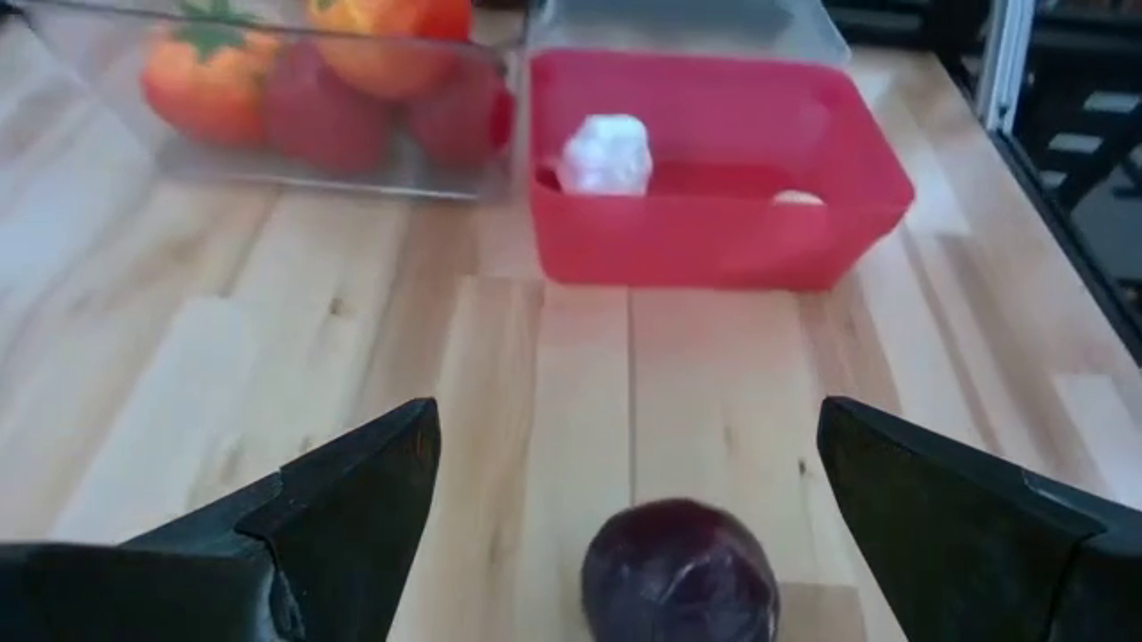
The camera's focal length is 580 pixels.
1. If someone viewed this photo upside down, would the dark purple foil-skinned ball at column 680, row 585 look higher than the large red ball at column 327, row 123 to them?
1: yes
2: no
1
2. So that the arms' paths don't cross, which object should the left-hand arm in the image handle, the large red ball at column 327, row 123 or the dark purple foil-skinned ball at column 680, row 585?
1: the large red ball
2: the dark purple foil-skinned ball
1
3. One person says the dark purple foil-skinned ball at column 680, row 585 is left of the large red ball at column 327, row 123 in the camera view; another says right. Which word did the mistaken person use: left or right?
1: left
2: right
1
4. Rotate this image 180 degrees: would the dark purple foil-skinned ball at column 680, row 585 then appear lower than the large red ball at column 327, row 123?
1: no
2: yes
1
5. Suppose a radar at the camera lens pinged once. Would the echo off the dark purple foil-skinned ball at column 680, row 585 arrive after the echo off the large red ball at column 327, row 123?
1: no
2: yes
1
